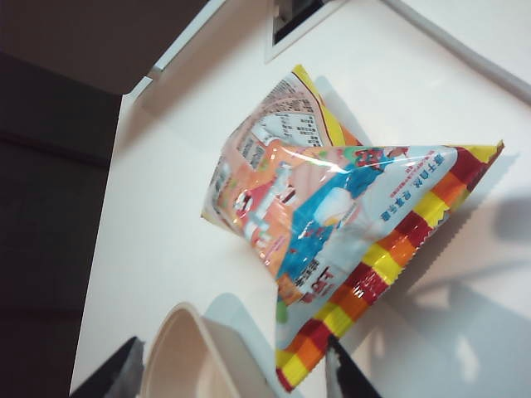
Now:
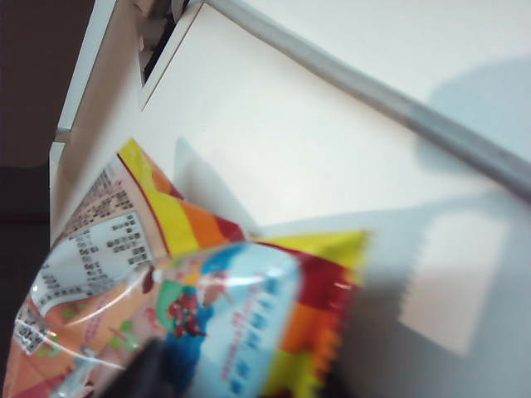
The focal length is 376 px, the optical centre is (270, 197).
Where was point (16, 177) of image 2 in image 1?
[48, 108]
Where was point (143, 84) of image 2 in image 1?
[273, 44]
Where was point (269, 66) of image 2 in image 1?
[413, 47]
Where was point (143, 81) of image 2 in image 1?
[274, 41]
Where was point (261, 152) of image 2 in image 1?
[392, 103]
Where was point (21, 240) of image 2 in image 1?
[39, 168]
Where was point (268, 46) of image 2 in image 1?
[416, 34]
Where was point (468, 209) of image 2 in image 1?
out of view
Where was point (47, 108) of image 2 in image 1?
[156, 45]
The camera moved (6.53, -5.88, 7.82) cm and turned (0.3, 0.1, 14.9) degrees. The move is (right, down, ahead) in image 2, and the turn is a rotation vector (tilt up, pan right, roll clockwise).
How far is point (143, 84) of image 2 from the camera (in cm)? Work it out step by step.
In image 1: (273, 44)
Lens distortion: small
Without the rotation = (273, 44) rotated by (-0.3, -0.1, -14.9) degrees = (233, 51)
Parallax in x = 233 - 143 = 90 px
Pixels from centre = 233 - 270 = -37 px
Depth = (focal length × move right - pixels from centre × move ahead) / parallax = (376 × 6.53 - (-37) × 7.82) / 90 = (2455.28 - (-289.34)) / 90 = 2744.62 / 90 = 30.5 cm
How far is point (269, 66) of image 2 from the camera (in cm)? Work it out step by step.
In image 1: (413, 47)
Lens distortion: small
Without the rotation = (413, 47) rotated by (-0.3, -0.1, -14.9) degrees = (369, 18)
Parallax in x = 369 - 269 = 100 px
Pixels from centre = 369 - 270 = 99 px
Depth = (focal length × move right - pixels from centre × move ahead) / parallax = (376 × 6.53 - 99 × 7.82) / 100 = (2455.28 - 774.18) / 100 = 1681.1 / 100 = 16.8 cm
